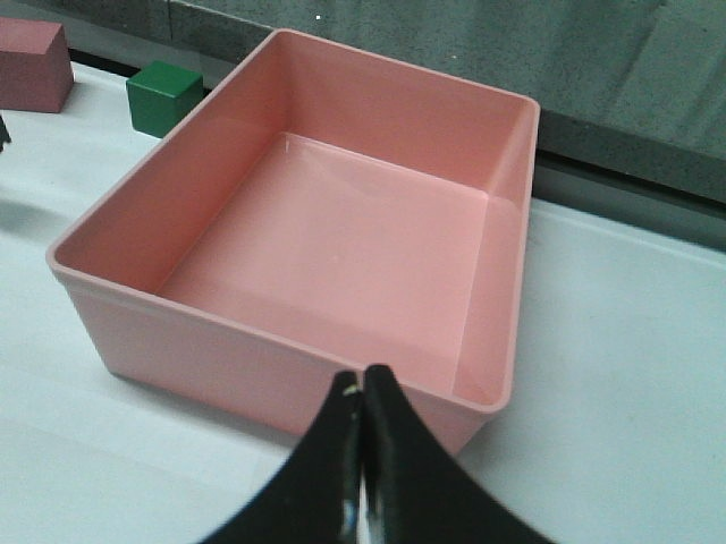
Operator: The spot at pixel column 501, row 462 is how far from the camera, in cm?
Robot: 35.0 centimetres
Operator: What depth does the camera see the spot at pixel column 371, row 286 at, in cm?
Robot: 43.2 centimetres
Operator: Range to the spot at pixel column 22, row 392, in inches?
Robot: 13.0 inches
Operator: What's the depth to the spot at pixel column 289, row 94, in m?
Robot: 0.529 metres
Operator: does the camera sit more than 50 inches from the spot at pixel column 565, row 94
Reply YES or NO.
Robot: NO
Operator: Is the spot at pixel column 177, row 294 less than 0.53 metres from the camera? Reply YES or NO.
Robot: YES
